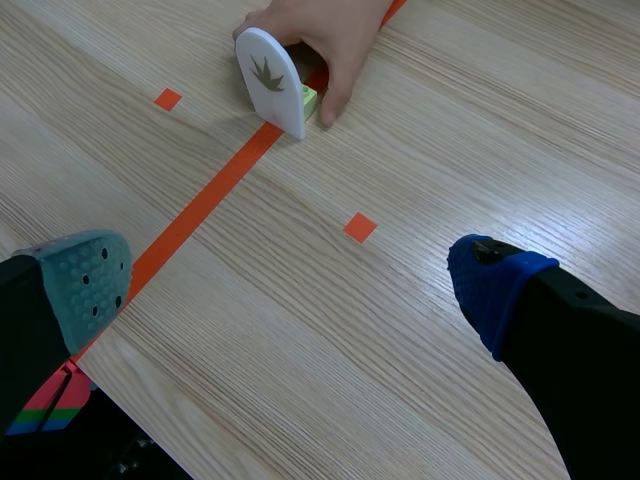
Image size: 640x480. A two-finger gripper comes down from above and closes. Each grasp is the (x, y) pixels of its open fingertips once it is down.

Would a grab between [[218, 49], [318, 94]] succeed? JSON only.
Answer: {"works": true}

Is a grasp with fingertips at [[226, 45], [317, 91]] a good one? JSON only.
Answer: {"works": true}

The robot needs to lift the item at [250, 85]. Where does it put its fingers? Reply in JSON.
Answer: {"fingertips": [[246, 91], [295, 49]]}

